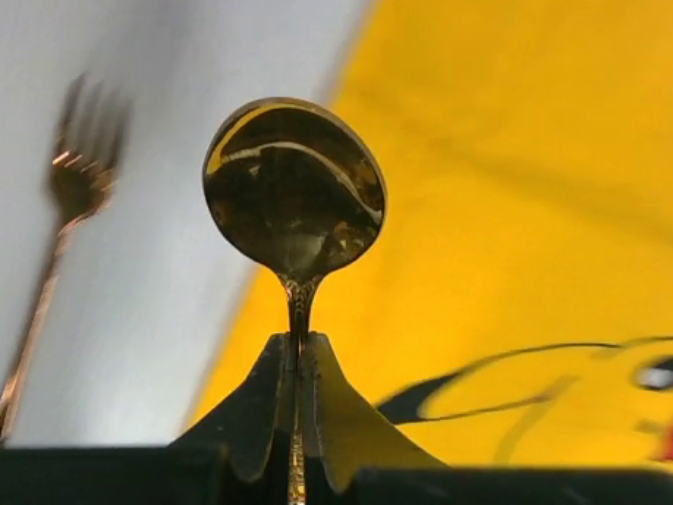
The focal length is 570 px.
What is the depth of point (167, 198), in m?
0.217
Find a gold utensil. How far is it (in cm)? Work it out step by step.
Location: (292, 181)
Edges: (247, 255), (384, 188)
Span in the image = √((384 - 247)² + (255 - 188)²) = 153 px
Physical span ≈ 3.2 cm
Distance from the camera = focal length · physical span / span in the image = 570 · 3.2 / 153 = 11.9 cm
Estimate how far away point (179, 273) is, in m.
0.233
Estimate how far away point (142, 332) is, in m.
0.246
